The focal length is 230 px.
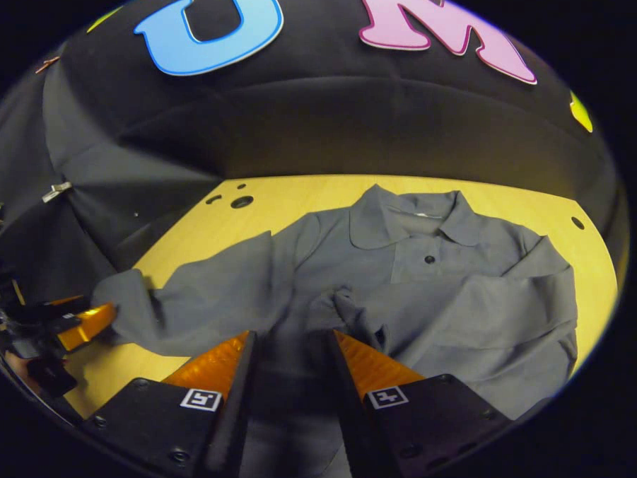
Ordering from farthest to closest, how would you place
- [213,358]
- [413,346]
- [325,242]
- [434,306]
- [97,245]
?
[97,245]
[325,242]
[434,306]
[413,346]
[213,358]

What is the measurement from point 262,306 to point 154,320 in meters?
0.139

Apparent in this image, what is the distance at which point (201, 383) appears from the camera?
2.74 inches

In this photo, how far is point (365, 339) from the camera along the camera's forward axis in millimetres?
169

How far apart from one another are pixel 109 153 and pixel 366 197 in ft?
2.048

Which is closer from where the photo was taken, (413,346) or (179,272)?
(413,346)

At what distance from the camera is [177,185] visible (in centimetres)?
53.5

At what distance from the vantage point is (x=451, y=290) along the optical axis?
217 mm

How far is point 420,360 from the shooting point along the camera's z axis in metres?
0.172

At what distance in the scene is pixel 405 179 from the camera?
47.4cm

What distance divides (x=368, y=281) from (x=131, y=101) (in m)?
0.627

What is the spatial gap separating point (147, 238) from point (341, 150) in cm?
59.0

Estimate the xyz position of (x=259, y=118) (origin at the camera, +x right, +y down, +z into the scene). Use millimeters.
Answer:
(-111, -278, 387)

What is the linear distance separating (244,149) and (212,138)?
84 mm

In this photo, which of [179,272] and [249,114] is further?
[249,114]

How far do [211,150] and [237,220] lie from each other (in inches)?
9.18

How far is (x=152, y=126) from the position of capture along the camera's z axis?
1.272 feet

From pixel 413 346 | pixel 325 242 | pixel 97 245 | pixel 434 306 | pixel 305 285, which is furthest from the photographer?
pixel 97 245

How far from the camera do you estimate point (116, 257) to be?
501 mm

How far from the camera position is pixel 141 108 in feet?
1.057

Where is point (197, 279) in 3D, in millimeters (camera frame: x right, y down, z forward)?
(-161, 63, 269)

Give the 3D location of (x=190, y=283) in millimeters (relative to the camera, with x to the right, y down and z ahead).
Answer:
(-171, 70, 265)

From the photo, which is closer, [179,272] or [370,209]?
[179,272]
